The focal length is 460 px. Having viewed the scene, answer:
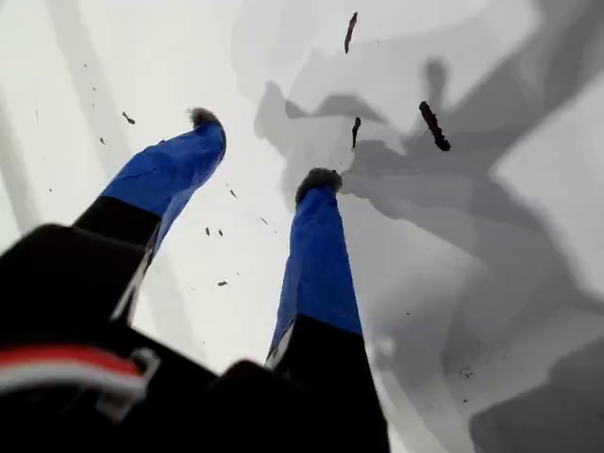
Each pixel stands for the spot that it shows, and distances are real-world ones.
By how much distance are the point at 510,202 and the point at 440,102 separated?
35mm

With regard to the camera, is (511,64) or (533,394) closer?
(511,64)

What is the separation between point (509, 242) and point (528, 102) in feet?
0.13

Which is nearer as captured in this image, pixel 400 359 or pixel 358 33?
pixel 358 33

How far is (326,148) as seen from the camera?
0.527ft

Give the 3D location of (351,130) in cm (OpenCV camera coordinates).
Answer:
(1.7, -3.2, 15.3)

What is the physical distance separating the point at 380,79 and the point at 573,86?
5.1cm

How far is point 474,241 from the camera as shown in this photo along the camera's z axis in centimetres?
14.3

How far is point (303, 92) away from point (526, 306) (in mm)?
98

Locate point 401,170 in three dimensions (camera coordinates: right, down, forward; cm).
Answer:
(3.3, -1.8, 14.9)

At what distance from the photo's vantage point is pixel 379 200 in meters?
0.16

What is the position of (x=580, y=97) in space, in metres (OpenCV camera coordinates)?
(0.067, -0.031, 0.111)

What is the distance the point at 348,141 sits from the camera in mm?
155

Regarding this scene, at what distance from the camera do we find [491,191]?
0.439 ft

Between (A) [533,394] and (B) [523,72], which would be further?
(A) [533,394]

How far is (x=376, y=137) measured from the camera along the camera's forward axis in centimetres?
14.9

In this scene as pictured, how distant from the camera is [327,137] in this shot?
0.16 m

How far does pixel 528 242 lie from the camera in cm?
13.2

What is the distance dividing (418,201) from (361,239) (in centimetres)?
2.8

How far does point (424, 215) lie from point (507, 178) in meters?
0.03

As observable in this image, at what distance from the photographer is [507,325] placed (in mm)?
146
